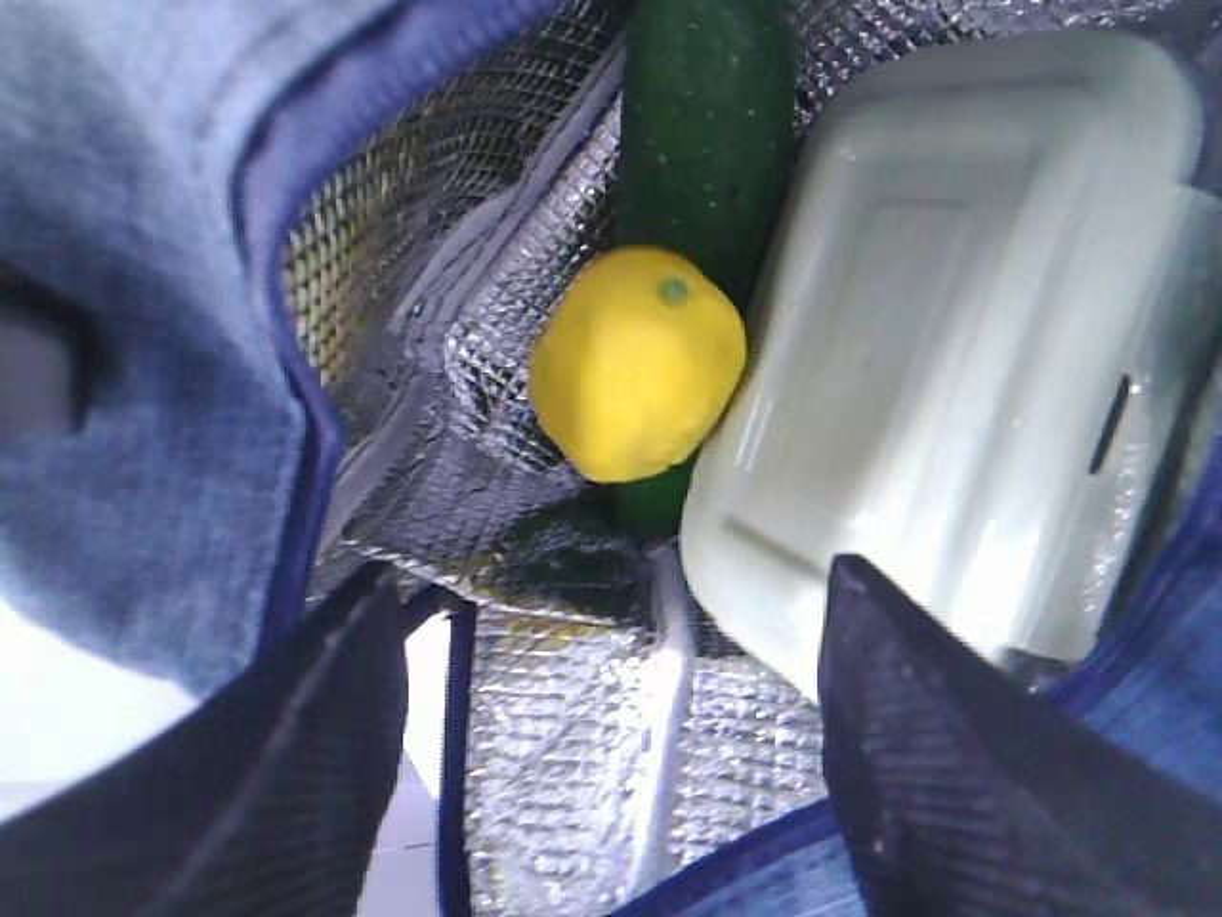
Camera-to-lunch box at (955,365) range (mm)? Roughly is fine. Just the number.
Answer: 171
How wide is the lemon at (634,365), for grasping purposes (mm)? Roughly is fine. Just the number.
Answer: 47
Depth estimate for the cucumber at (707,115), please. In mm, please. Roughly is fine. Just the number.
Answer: 208
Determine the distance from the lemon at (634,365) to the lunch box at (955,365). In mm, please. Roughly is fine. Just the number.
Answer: 67
